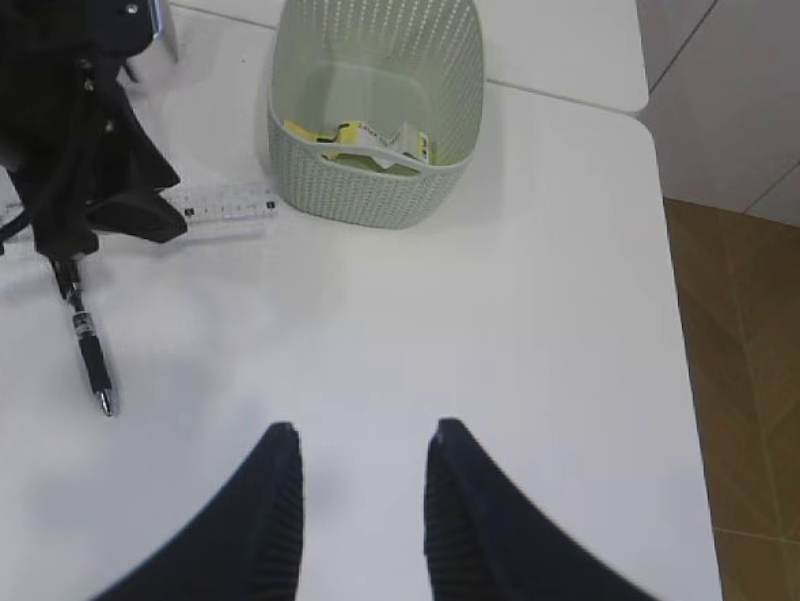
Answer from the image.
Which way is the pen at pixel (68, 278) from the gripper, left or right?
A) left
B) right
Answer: A
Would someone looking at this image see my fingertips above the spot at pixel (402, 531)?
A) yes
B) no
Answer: A
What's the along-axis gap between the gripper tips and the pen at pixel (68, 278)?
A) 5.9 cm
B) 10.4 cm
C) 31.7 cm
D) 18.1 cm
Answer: C
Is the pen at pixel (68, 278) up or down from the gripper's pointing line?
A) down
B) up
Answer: A
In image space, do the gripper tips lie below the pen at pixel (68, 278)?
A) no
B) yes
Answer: B
